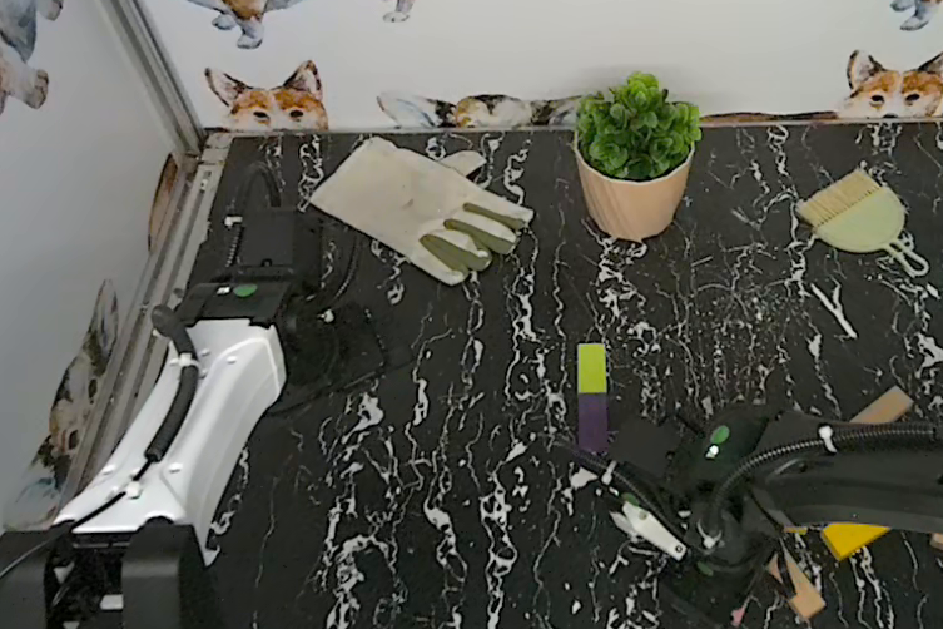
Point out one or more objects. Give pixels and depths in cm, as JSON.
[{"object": "green dustpan brush", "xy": [863, 214], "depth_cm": 114.5}, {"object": "potted green plant", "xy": [635, 144], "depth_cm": 103.6}]
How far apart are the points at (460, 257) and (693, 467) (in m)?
0.52
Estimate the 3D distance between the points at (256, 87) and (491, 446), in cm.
58.5
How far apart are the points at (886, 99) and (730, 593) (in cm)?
73.8
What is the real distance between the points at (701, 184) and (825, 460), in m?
0.63
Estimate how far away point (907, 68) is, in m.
1.22
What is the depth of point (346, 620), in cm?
84.6
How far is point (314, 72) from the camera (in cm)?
120.1
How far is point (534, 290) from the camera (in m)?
1.08
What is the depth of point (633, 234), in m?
1.11
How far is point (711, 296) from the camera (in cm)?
107.4
